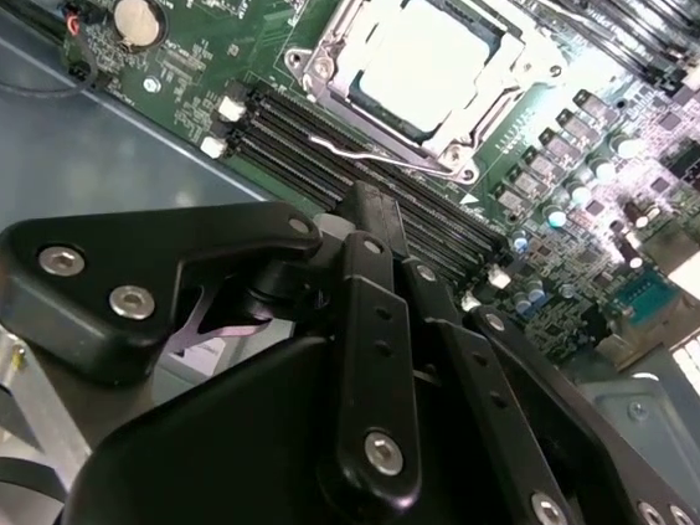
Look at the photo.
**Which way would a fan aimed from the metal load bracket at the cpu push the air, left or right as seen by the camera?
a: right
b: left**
a

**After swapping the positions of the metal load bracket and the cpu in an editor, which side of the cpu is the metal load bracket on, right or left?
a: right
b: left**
a

